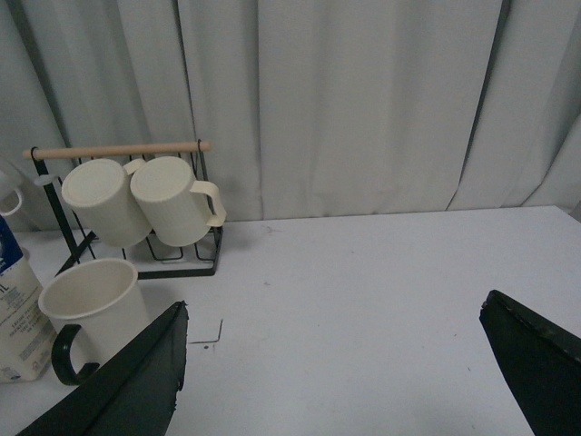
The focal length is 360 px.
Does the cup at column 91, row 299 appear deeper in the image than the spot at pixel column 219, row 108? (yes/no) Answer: No.
